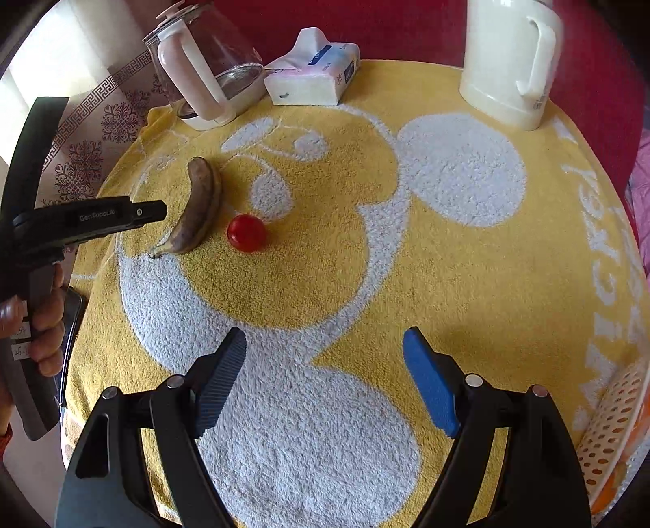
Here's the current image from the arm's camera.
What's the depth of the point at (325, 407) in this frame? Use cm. About 13.7 cm.
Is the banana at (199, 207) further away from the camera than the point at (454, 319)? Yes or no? Yes.
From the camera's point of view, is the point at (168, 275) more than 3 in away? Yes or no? Yes.
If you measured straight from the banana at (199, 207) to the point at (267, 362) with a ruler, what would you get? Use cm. About 14.2 cm.
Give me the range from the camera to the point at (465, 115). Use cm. About 21.5 cm.
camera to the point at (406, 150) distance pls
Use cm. About 20.4 cm.
